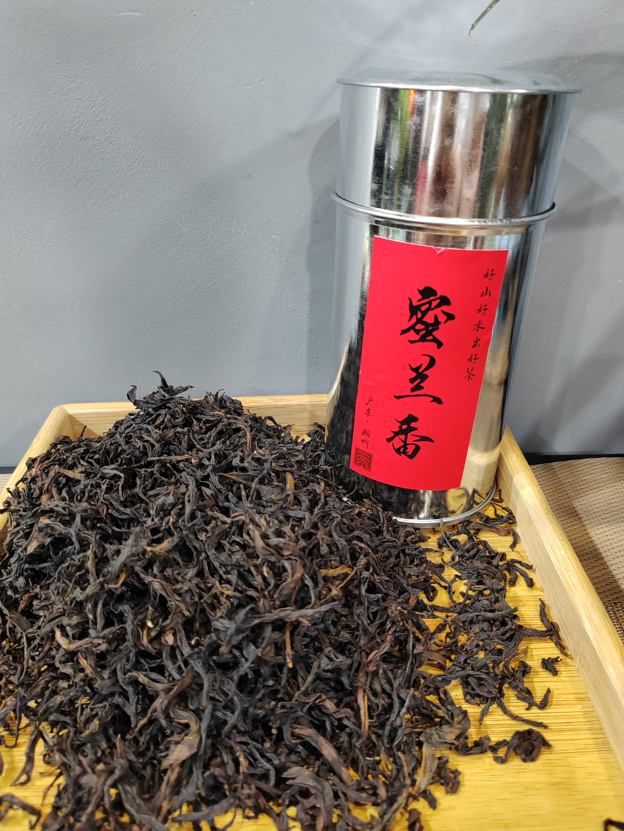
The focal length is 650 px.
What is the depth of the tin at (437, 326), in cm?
32.6
